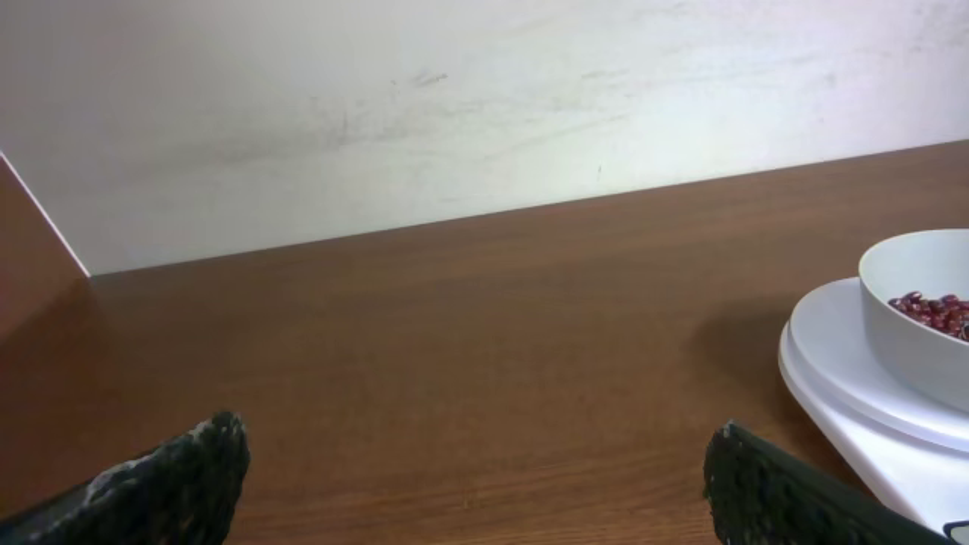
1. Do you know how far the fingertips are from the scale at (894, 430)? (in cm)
Roughly 25.6 cm.
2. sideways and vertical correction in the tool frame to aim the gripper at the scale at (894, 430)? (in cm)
The gripper should go 20.4 cm to the right and 10.5 cm down.
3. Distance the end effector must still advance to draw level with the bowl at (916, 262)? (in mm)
About 192 mm.
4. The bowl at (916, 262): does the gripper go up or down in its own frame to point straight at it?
For pointing at the bowl at (916, 262), the required vertical shift in gripper coordinates is down.
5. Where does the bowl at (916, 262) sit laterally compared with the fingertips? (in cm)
Estimate: 25.5 cm to the right.
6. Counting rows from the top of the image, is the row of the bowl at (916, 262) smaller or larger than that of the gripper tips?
The row number is smaller for the bowl at (916, 262).
